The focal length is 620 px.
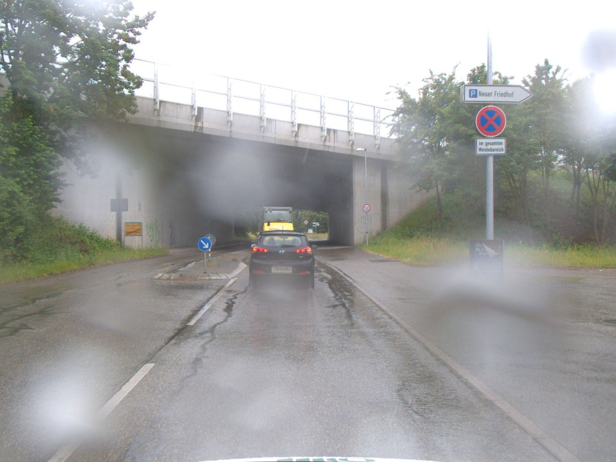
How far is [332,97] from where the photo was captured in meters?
45.6

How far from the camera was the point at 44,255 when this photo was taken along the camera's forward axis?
2274 centimetres

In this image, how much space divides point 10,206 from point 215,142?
23.2 m

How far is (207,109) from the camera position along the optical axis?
40011 mm

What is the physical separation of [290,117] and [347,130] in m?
5.01

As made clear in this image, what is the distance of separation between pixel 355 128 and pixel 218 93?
36.0ft

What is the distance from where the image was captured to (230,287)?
19.2 metres

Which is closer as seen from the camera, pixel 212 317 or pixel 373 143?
pixel 212 317

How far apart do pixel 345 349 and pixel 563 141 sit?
2714 cm

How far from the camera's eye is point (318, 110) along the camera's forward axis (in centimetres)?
4477

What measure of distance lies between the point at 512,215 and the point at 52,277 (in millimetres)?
34373

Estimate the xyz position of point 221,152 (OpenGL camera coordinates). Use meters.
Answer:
(-6.24, 5.40, -44.58)

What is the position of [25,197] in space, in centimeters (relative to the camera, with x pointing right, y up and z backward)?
(-935, 107, -2036)

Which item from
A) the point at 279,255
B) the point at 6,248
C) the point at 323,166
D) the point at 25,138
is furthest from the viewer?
the point at 323,166

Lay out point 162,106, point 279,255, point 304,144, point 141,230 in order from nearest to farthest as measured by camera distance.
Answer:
point 279,255 → point 141,230 → point 162,106 → point 304,144

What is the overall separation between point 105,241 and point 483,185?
67.1ft

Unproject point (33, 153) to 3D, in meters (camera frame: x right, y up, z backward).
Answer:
(-9.87, 2.66, -22.11)

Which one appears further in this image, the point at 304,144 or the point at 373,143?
the point at 373,143

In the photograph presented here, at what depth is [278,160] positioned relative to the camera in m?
48.0

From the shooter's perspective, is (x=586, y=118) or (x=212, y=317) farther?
(x=586, y=118)

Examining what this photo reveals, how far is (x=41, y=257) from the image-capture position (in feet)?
71.5

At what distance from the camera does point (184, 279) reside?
1863 cm

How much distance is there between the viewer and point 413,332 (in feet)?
30.5
